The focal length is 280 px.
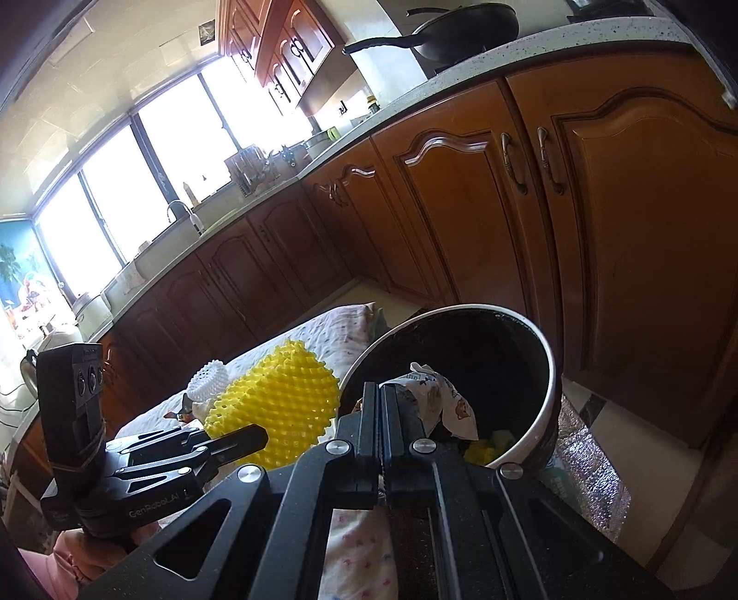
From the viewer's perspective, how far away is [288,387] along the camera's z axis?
0.595 feet

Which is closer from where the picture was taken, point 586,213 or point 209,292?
point 586,213

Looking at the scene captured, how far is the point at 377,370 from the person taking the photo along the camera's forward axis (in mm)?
310

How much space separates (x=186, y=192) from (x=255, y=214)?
746 mm

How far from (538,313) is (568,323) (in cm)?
8.3

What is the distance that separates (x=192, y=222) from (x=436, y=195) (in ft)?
5.644

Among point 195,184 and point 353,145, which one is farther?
point 195,184

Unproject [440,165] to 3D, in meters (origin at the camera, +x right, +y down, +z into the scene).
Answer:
(0.142, -0.326, 0.545)

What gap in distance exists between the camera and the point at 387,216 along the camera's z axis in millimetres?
910

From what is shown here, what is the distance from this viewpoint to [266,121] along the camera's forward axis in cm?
172.6

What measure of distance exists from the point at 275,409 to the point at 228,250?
1.457 metres

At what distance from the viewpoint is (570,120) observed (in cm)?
25.4

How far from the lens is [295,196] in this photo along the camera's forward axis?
4.718 ft

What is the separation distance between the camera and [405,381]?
130 mm

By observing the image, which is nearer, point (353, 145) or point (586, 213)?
point (586, 213)

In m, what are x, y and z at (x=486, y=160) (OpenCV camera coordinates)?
(0.205, -0.282, 0.435)

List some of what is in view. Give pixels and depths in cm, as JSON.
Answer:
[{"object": "crumpled cartoon-print wrapper", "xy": [449, 406], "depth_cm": 14.2}]

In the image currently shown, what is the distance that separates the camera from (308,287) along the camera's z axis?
5.337ft
